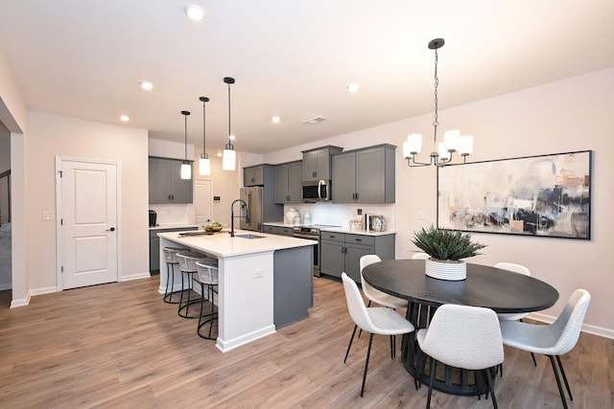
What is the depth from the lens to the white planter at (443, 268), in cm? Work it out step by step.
Edges: (424, 268), (466, 271)
True span across the view ≈ 31.6 cm
Apparent span = √((466 - 424)² + (271 - 268)²) = 42 px
Focal length ≈ 280 px
Distance from the camera = focal length · true span / apparent span = 280 · 31.6 / 42 = 210.7 cm
